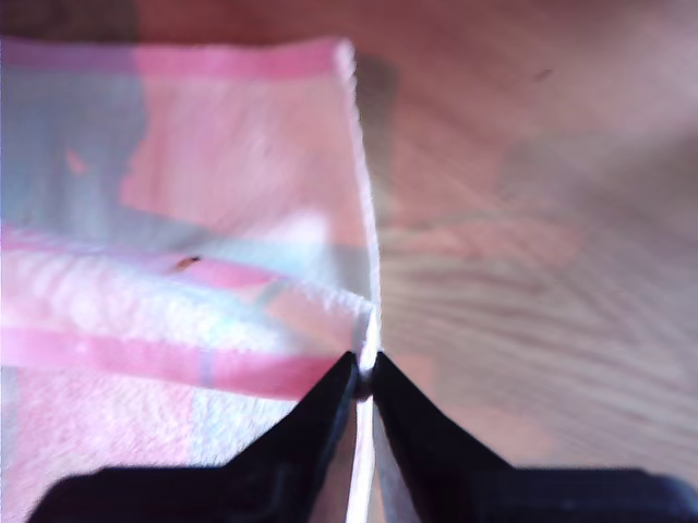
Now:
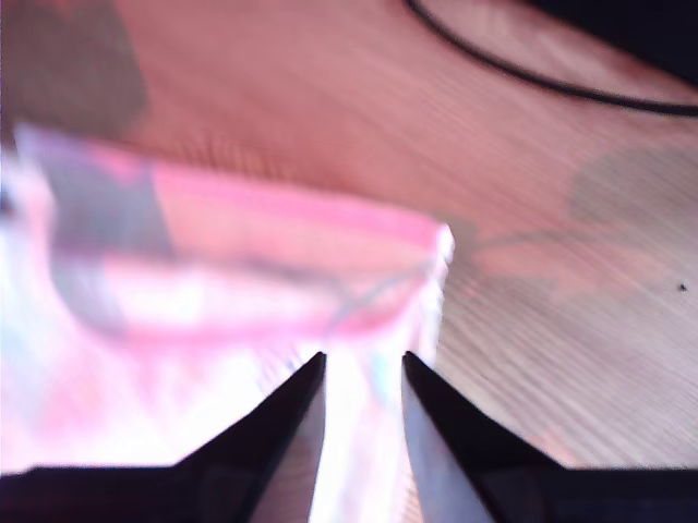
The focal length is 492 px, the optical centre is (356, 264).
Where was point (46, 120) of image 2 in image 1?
out of view
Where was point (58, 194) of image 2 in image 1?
out of view
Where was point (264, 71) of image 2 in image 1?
out of view
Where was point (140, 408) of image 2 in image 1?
[48, 232]
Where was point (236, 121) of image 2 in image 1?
out of view
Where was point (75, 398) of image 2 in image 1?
out of view
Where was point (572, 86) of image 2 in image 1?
out of view
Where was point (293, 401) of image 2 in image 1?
on the gripper
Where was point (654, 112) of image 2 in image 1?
out of view
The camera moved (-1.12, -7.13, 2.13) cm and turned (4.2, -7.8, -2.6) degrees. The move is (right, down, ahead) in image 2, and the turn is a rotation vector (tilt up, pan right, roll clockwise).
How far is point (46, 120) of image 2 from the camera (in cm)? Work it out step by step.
In image 1: out of view, so can't triangulate
Depth ≈ 26.0 cm
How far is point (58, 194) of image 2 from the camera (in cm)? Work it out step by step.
In image 1: out of view, so can't triangulate
Depth ≈ 25.4 cm
